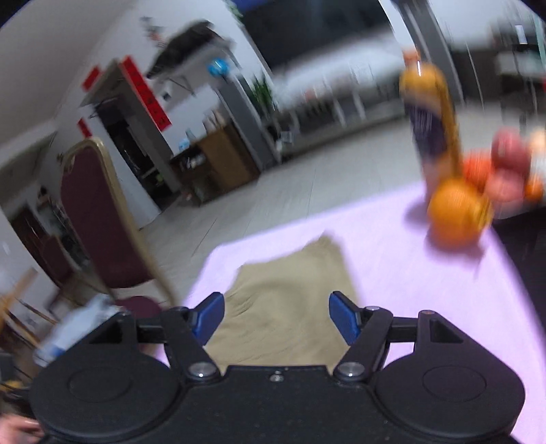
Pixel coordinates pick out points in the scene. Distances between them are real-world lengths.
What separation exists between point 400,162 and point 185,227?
6.610 feet

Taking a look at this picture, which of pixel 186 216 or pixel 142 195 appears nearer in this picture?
pixel 186 216

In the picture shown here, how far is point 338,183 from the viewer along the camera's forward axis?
1625mm

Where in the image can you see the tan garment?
(283, 301)

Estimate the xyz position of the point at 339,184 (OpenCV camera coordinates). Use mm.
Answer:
(392, -340, 1607)

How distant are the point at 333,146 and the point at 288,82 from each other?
759 millimetres

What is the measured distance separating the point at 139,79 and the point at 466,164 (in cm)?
323.7

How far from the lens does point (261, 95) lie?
6.966 ft

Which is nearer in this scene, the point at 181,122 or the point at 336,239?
the point at 336,239

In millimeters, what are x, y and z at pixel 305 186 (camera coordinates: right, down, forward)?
(191, -359, 1822)

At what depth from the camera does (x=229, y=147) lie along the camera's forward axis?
224.5cm

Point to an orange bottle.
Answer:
[432, 122]

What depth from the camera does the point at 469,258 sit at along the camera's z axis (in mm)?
329

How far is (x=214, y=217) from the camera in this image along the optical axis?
2.241m

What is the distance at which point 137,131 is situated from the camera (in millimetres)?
3473

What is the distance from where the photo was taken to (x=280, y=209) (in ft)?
5.606

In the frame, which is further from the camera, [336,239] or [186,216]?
[186,216]

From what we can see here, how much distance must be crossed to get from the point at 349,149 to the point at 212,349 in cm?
201.4

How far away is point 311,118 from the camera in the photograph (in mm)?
2199
